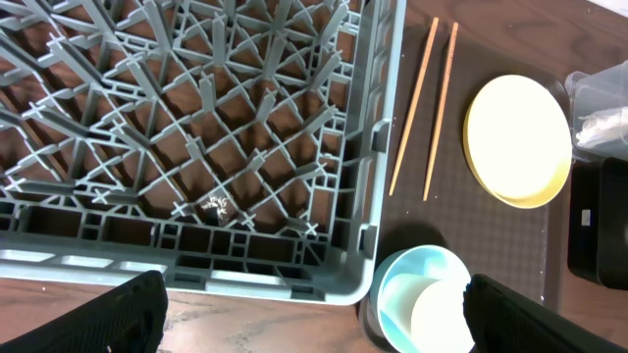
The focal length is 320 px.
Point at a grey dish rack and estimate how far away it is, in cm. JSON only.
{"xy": [90, 233], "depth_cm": 28.9}
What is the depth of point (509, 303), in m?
0.075
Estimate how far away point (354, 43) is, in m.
0.387
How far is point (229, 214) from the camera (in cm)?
33.2
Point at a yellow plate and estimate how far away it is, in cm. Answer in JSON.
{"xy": [515, 133], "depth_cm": 45.1}
